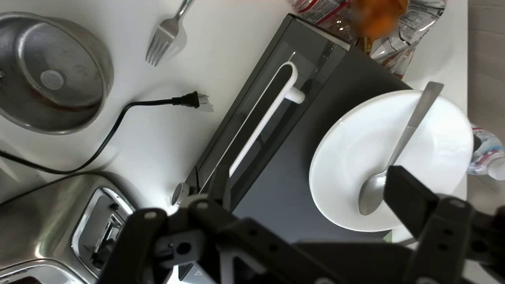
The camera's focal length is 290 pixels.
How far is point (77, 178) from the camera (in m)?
0.51
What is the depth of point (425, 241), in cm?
8.7
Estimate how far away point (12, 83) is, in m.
0.41
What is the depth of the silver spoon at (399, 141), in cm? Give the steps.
Actual size ≈ 15.7 cm
Endpoints: (361, 213), (432, 81)
Size in pixels = √((432 - 361)² + (213 - 81)²) = 150 px
Distance from the camera = focal length × actual size / size in pixels = 290 × 15.7 / 150 = 30.4 cm
